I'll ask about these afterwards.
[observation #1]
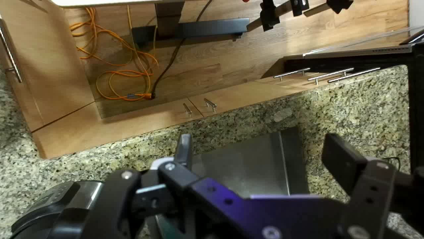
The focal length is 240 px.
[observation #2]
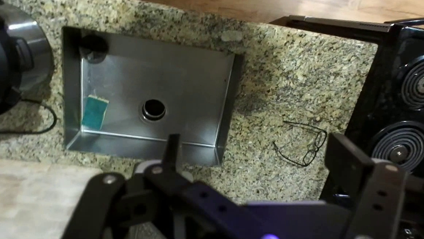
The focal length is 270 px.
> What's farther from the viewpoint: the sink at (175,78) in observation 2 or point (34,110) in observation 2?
the sink at (175,78) in observation 2
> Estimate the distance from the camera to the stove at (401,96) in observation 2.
~84.7 centimetres
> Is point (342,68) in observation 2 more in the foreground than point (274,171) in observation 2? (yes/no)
yes
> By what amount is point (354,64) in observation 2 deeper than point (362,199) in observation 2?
~75.7 centimetres
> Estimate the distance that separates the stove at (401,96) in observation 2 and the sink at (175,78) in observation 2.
~73.6 centimetres
